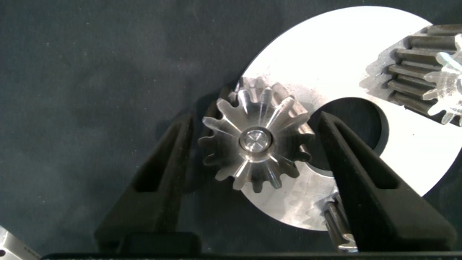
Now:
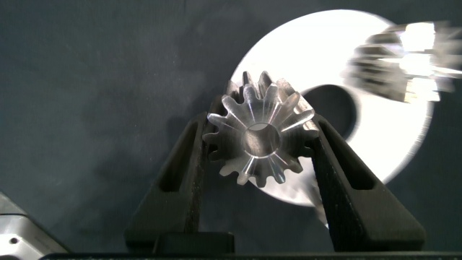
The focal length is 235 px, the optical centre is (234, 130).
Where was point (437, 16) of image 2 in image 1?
out of view
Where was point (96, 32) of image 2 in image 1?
[82, 28]
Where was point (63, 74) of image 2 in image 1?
[44, 78]
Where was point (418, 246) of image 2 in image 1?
on the gripper
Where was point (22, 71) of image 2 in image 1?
out of view
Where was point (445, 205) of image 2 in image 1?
out of view
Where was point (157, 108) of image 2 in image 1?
[157, 119]
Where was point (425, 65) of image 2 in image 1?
out of view
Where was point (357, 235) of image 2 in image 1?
on the gripper
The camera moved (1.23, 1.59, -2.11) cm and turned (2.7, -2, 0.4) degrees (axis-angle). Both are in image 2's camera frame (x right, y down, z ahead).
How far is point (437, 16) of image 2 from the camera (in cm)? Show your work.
In image 1: out of view, so can't triangulate
Depth by eye ≈ 14.0 cm
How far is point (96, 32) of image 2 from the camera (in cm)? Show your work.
In image 1: (82, 28)
Lens distortion: small
Corrected for the turn = (82, 28) rotated by (-2.7, 2, -0.4) degrees = (95, 44)
Shift in y = 44 - 32 = 12 px
Pixels from centre = 44 - 130 = -86 px
Depth = (focal length * move down - pixels from centre * move ahead) / shift = (235 * 1.59 - (-86) * (-2.11)) / 12 = (373.65 - 181.46) / 12 = 192.19 / 12 = 16.0 cm
